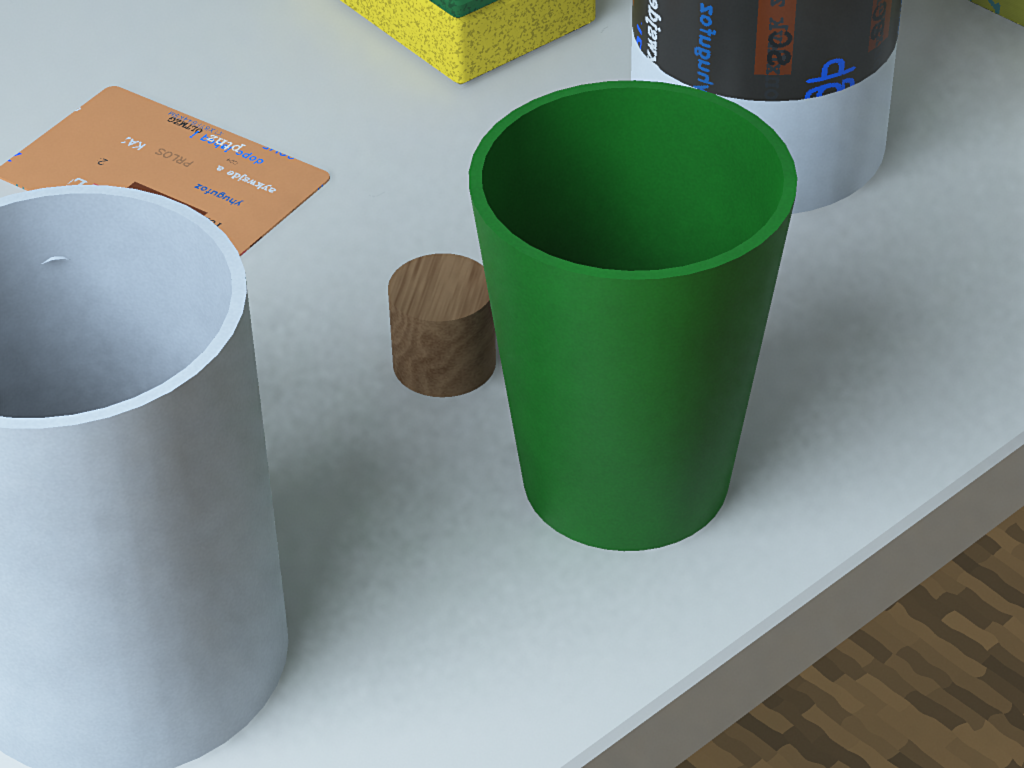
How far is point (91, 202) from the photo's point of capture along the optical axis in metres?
0.519

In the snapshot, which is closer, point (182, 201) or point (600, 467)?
point (600, 467)

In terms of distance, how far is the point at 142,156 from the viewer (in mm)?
707

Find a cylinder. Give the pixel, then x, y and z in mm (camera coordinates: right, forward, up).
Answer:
[441,325], at (-18, 611, 15)

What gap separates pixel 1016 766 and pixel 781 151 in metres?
0.836

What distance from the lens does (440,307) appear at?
24.16 inches

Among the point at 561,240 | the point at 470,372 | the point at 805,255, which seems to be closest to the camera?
the point at 561,240

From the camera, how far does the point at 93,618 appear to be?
1.638ft

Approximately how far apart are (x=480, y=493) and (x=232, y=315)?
131 mm

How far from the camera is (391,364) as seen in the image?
0.637 m

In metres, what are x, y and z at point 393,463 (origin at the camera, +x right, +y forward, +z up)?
(-0.030, 0.609, -0.020)

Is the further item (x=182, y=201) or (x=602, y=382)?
(x=182, y=201)

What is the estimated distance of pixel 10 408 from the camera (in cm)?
54.9

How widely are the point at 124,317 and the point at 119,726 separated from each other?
3.63 inches

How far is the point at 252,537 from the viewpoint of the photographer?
1.700 feet

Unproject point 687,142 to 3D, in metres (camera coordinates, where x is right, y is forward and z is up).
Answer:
(0.042, 0.570, 0.058)

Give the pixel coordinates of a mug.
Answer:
(130, 486)

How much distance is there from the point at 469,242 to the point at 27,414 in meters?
0.165

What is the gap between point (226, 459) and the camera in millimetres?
495
